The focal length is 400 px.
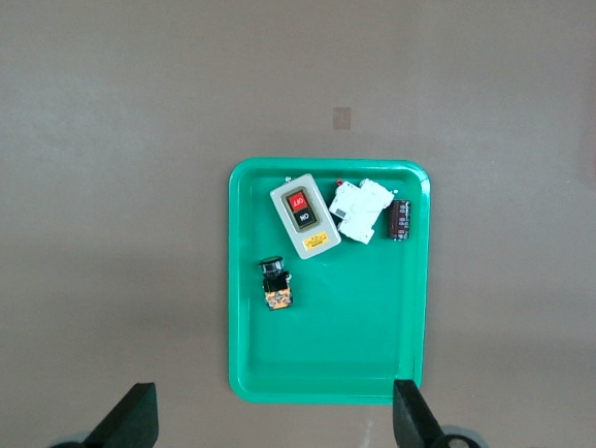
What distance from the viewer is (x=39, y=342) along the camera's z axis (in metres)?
0.564

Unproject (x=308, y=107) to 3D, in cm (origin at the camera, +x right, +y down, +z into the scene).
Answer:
(1.5, -15.5, 54.1)

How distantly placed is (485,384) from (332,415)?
0.226 meters

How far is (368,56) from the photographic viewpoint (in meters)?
0.536

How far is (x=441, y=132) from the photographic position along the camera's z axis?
54.2 cm

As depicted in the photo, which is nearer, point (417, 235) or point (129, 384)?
point (417, 235)

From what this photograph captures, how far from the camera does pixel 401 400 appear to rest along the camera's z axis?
132mm

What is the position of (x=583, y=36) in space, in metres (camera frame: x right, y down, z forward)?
(0.380, -0.249, 0.533)

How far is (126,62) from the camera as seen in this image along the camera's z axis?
21.21 inches

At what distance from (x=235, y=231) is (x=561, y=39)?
503 millimetres

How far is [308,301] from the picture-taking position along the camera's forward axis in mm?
557

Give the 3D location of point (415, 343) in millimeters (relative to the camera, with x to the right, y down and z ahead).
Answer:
(159, 162, 534)

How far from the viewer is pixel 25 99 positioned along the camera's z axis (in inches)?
21.37

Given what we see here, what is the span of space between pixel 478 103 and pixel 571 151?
146mm

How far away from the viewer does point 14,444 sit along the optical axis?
57.5 centimetres

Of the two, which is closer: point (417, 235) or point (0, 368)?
point (417, 235)

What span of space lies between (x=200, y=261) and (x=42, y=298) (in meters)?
0.232

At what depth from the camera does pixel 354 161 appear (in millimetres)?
523

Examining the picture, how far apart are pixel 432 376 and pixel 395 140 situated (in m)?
0.338

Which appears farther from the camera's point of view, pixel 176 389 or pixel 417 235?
pixel 176 389

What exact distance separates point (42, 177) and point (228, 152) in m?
0.258
